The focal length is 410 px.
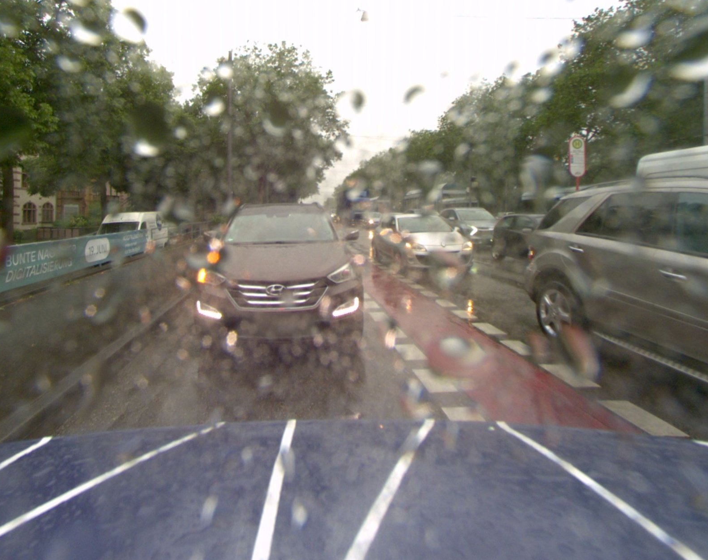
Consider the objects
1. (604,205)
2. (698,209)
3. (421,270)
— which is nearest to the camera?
(698,209)

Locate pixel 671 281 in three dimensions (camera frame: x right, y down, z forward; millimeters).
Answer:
(2373, -24, 3579)

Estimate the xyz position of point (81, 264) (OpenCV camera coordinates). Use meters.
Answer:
(-6.02, -0.29, 8.23)

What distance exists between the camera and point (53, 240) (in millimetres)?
30116

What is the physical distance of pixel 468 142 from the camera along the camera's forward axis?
5610cm

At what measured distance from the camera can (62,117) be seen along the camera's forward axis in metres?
16.2

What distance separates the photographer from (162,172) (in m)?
33.9

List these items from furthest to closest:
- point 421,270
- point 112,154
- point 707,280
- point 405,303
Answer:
point 112,154 → point 421,270 → point 405,303 → point 707,280

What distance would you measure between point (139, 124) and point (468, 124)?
4346 centimetres

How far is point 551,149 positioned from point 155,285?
5107 centimetres

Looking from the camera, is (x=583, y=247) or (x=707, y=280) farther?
(x=583, y=247)

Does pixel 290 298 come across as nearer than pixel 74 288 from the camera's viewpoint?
Yes

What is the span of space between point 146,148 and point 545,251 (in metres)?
27.6

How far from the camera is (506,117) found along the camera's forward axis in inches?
1956

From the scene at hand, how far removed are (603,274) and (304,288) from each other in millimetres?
2739

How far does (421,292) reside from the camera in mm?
8992

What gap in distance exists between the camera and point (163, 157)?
28.7 metres

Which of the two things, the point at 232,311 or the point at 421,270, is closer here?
the point at 232,311

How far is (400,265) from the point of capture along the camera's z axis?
10050 mm

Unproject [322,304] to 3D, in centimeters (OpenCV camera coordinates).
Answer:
(-34, 23, 406)

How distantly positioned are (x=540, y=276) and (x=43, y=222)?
5001cm

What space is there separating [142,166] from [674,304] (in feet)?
97.0

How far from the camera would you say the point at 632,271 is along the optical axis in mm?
3969
